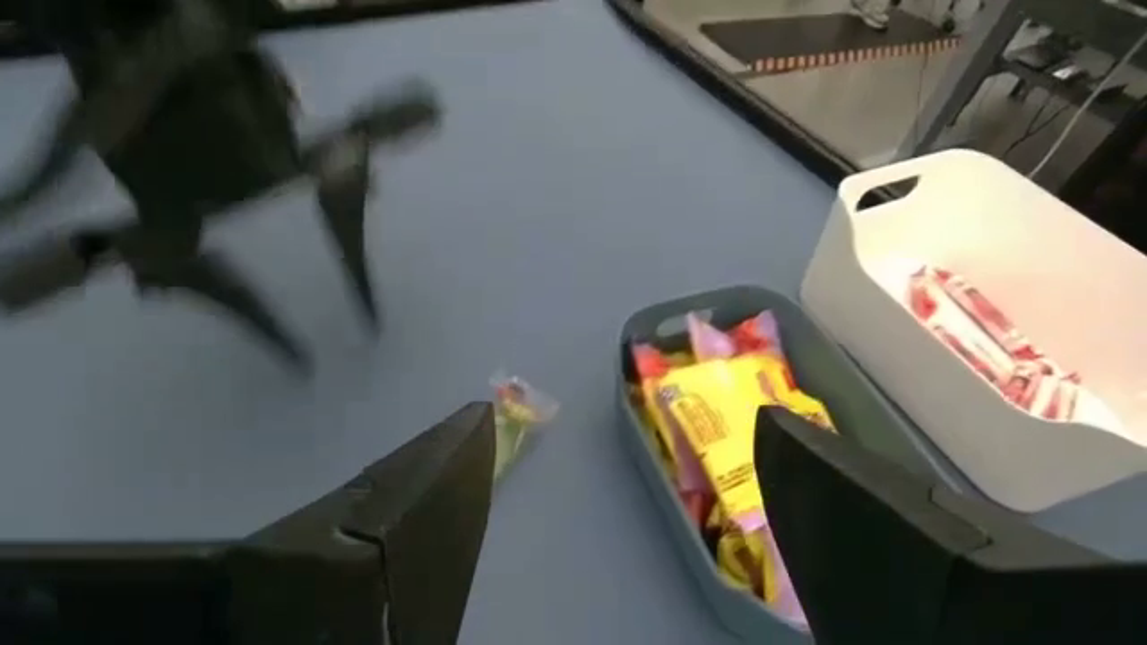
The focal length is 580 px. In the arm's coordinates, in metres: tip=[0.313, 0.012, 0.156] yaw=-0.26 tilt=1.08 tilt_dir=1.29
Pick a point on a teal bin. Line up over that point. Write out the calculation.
Teal bin: at (870, 421)
Going straight down, the gripper lands at: (586, 643)
Offset right in the image ≈ 0.126 m
Offset up in the image ≈ 0.082 m
Image right, in the arm's axes = (cos(yaw), sin(yaw)) = (cos(-0.26), sin(-0.26)) = (0.966, -0.257)
Image up, in the arm's axes = (-sin(yaw), cos(yaw)) = (0.257, 0.966)
Move = offset right × image right + offset up × image up = 0.126 × (0.966, -0.257) + 0.082 × (0.257, 0.966) = (0.143, 0.047) m
New position = tip + move = (0.313, 0.012) + (0.143, 0.047) = (0.456, 0.059) m
Length of the move = √(0.143² + 0.047²) = 0.151 m
Lined up to begin with (within 0.02 m)? 0.151 ≥ 0.02, so no
